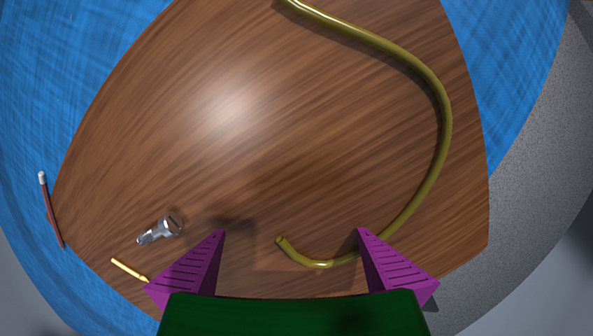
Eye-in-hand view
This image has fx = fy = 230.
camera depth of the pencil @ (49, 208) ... 12 centimetres.
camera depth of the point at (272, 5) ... 8 centimetres.
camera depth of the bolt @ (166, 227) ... 11 centimetres.
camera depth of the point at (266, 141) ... 10 centimetres.
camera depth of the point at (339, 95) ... 10 centimetres.
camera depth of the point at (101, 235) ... 14 centimetres.
